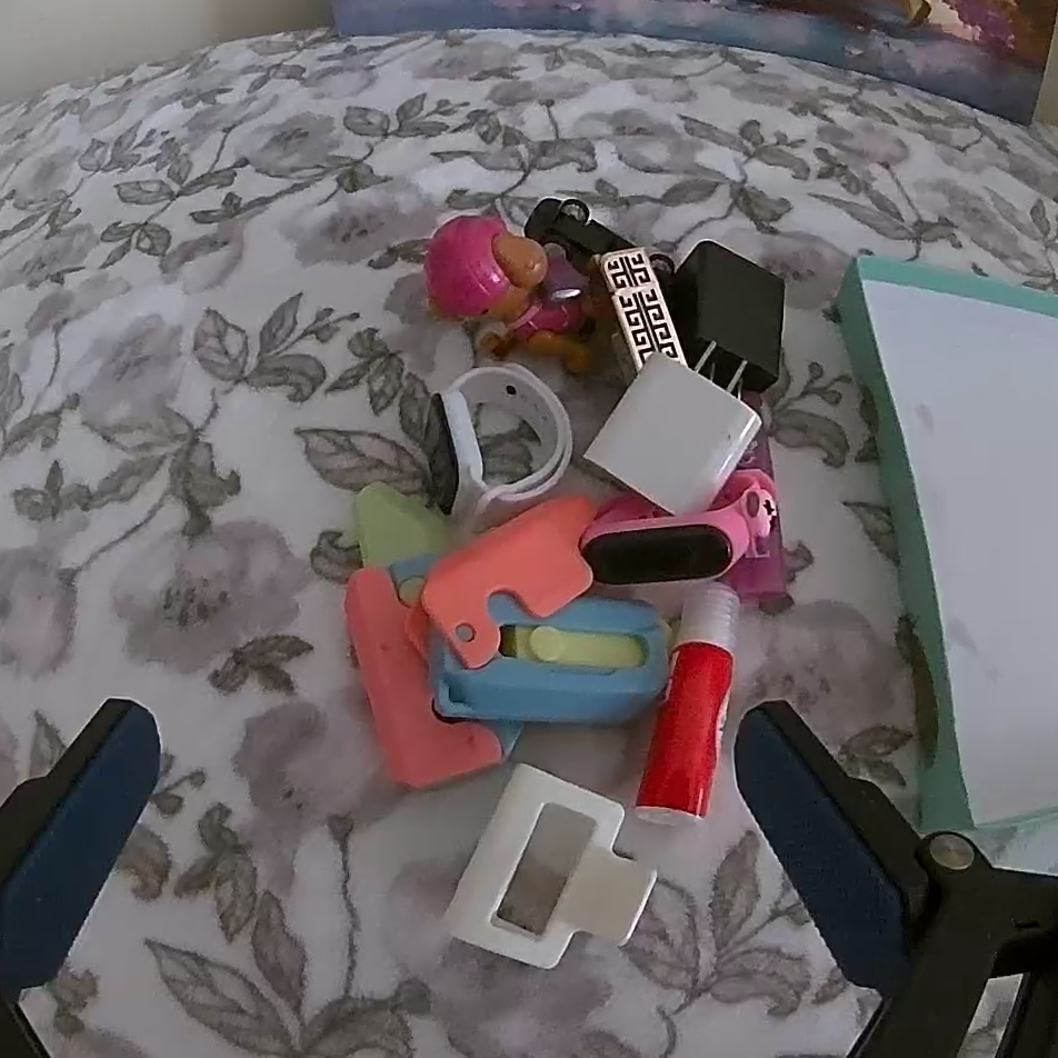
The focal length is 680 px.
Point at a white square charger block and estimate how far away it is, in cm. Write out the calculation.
Position in the image: (677, 436)
Endpoints: (619, 403), (729, 475)
Span in the image = √((729 - 619)² + (475 - 403)²) = 131 px
Physical span ≈ 3.9 cm
Depth = focal length · physical span / span in the image = 680 · 3.9 / 131 = 20.2 cm
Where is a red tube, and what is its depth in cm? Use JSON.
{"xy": [689, 721], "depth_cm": 16.9}
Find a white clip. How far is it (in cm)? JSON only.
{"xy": [602, 897], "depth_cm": 14.7}
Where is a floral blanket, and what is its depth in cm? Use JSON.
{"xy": [59, 441], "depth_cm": 27.2}
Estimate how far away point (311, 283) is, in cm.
29.6
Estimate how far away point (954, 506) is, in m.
0.21
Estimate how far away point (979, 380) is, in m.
0.23
